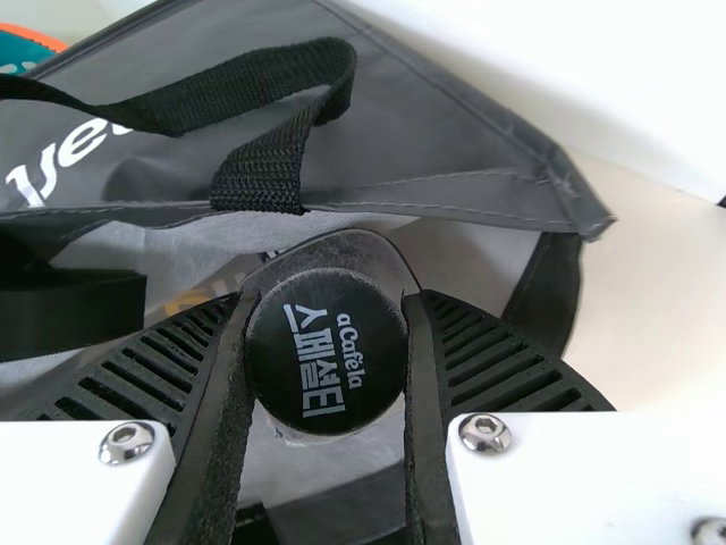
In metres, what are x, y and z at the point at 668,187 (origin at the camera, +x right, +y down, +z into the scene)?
(0.234, -0.064, 0.339)

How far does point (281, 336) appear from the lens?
9.8cm

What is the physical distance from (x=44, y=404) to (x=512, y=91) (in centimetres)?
36.7

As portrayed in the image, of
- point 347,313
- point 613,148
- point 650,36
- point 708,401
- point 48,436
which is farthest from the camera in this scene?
point 613,148

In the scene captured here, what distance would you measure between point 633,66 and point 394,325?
0.278 m

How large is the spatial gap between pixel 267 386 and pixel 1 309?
0.310ft

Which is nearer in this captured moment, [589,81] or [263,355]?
[263,355]

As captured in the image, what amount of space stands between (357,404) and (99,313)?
10.7cm

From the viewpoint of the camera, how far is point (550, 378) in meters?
0.082

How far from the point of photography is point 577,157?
0.364 m

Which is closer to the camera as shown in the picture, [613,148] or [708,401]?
[708,401]

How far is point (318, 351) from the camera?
3.86 inches

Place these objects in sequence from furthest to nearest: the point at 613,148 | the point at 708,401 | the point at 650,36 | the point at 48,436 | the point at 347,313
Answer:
the point at 613,148 → the point at 708,401 → the point at 650,36 → the point at 347,313 → the point at 48,436

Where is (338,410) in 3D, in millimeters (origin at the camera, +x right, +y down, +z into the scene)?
(-6, 31, 100)

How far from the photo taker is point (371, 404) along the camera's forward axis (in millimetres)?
100

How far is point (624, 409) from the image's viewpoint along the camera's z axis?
0.292m

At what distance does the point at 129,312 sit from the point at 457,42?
30.8 centimetres

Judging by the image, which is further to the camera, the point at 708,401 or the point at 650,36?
the point at 708,401

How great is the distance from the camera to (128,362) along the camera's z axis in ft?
0.283

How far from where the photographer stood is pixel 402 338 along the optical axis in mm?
98

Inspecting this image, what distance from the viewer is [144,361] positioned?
89mm

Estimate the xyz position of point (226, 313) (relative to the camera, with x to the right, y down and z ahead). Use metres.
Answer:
(-0.033, 0.010, 0.107)

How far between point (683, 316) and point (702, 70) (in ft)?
0.514
